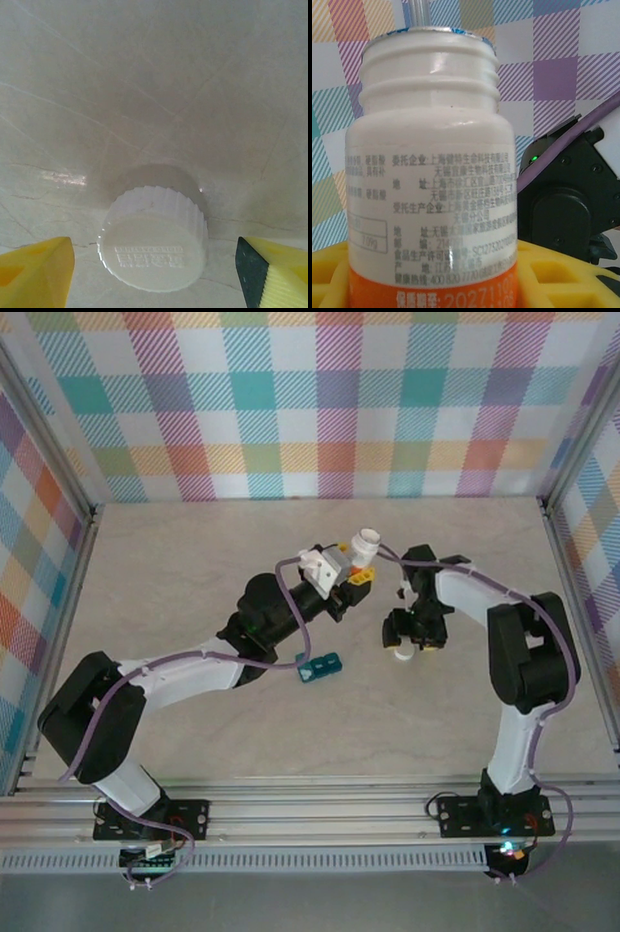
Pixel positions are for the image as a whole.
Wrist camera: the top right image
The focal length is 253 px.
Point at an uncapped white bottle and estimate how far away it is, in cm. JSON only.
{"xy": [430, 161], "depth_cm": 5.1}
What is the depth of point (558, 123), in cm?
56.9
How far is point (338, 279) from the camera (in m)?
0.062
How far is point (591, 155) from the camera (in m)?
0.145
